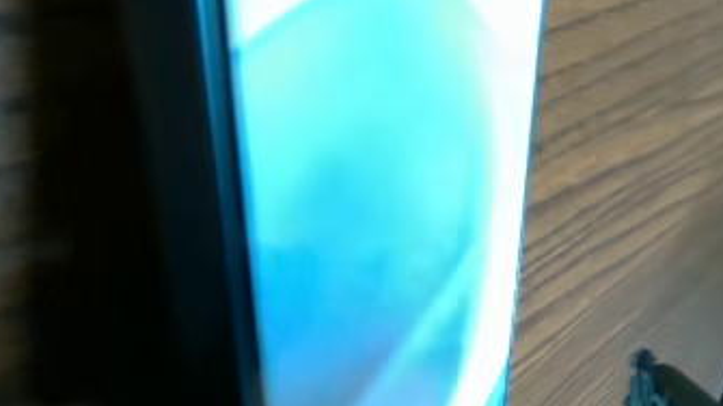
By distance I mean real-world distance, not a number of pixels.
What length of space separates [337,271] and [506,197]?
1.40 inches

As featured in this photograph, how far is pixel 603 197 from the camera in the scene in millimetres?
168

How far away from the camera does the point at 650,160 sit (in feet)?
0.602

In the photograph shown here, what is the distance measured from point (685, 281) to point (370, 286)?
0.689ft

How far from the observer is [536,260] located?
0.499ft

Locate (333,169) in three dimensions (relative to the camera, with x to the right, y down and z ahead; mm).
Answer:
(-2, -3, 69)

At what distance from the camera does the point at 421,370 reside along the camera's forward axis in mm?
96

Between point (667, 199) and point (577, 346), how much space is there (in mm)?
56

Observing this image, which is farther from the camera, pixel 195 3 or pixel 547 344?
pixel 547 344

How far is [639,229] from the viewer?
7.66 inches

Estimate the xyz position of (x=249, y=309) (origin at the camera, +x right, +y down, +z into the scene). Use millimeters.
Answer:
(-10, 10, 66)

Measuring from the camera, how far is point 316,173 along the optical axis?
6.7 centimetres

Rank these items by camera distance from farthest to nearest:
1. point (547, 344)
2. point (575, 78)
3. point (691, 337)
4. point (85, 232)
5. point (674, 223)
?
point (691, 337)
point (674, 223)
point (547, 344)
point (575, 78)
point (85, 232)

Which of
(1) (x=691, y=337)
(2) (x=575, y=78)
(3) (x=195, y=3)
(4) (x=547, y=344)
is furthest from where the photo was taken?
(1) (x=691, y=337)

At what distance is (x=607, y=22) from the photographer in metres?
0.138

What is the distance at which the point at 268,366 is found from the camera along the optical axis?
7.1cm

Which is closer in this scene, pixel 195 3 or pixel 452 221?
pixel 195 3

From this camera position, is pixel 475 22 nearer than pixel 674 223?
Yes

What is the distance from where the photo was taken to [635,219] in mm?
190

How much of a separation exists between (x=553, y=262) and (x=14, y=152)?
0.120m

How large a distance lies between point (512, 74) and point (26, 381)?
0.215 feet

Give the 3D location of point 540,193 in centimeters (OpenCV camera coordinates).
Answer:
(3.7, -0.2, 14.3)
